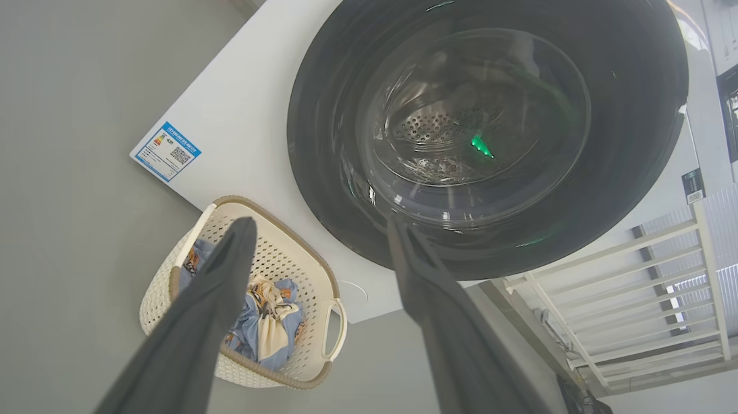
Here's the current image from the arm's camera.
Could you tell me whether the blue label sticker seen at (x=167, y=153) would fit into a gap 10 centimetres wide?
yes
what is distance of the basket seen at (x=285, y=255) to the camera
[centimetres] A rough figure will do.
The camera is 60 centimetres from the basket seen at (x=285, y=255).
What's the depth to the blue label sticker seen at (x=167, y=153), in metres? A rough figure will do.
It's 0.52 metres away.
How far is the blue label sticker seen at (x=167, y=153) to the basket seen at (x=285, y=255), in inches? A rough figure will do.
About 10 inches apart.
